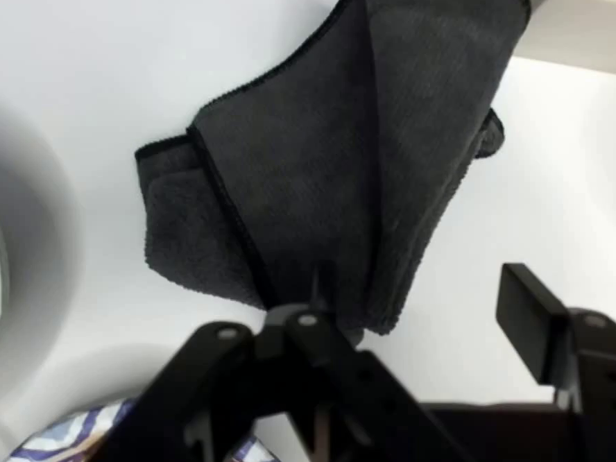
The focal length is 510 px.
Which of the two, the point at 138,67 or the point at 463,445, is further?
the point at 138,67

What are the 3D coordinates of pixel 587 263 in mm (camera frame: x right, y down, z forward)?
(152, 18, 273)

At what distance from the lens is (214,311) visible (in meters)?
0.262

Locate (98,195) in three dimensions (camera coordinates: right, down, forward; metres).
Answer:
(-0.107, -0.018, 0.265)

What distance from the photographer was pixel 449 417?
0.302 ft

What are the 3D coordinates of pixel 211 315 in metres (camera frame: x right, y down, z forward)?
(-0.049, 0.044, 0.262)

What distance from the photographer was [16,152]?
26.5cm

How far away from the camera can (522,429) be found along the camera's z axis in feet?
0.292

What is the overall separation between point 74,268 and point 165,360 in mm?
65

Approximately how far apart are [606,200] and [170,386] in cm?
26.5

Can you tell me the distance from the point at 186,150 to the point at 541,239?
192 millimetres

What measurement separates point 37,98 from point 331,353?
239 mm

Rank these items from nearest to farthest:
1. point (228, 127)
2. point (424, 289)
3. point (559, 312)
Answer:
point (559, 312) → point (228, 127) → point (424, 289)

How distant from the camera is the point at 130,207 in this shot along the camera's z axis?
26.5 cm

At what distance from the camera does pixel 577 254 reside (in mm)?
273

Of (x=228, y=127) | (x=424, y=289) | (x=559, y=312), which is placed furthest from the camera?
(x=424, y=289)

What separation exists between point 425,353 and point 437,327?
0.015m

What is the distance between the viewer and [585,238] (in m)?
0.274

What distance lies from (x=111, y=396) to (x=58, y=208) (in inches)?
3.89

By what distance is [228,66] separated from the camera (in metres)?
0.274

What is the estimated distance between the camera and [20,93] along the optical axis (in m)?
0.268

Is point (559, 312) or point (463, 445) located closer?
point (463, 445)

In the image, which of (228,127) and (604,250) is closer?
(228,127)
